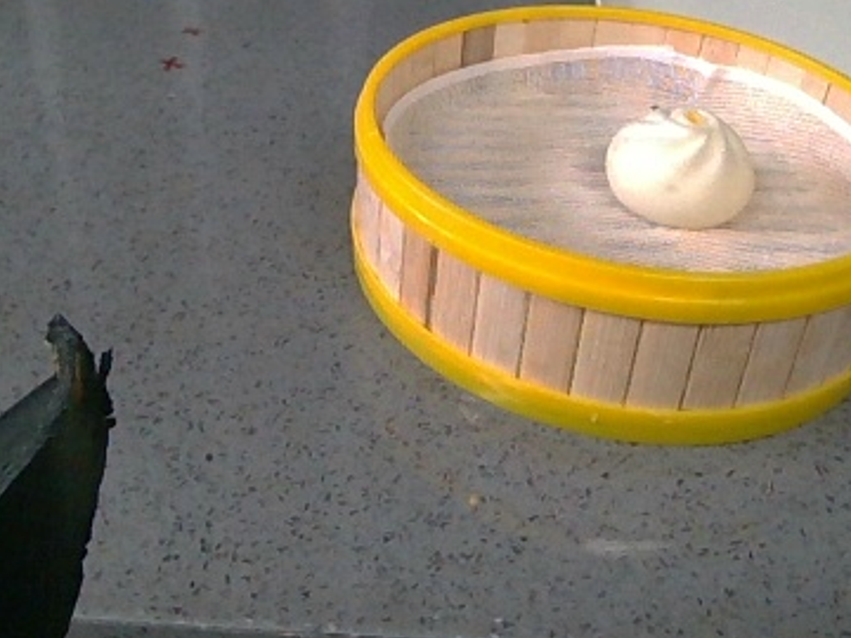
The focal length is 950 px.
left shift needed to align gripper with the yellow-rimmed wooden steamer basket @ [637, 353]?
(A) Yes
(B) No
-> B
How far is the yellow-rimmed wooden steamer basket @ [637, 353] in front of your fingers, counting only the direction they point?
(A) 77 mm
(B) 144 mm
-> B
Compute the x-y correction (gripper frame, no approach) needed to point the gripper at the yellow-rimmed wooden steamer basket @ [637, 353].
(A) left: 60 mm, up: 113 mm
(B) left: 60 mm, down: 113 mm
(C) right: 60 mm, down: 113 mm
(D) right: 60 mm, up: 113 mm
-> C
